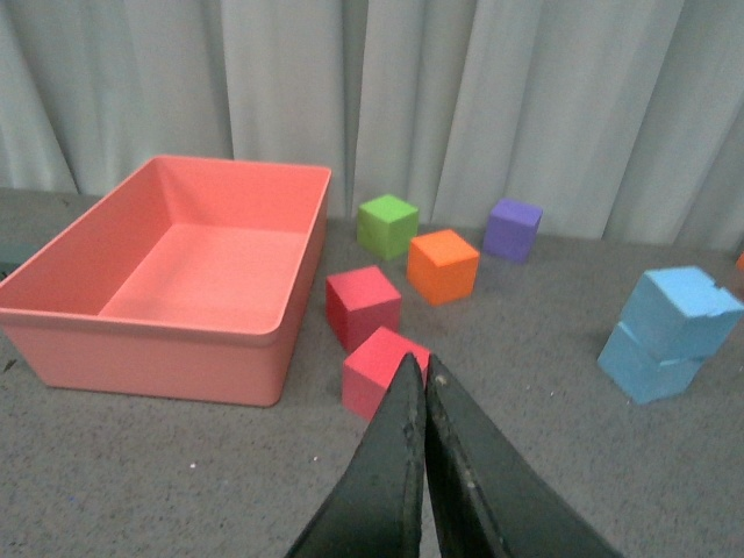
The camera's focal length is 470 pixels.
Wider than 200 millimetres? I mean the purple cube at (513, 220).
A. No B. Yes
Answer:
A.
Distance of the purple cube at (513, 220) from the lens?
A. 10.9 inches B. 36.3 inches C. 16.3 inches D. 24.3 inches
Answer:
D.
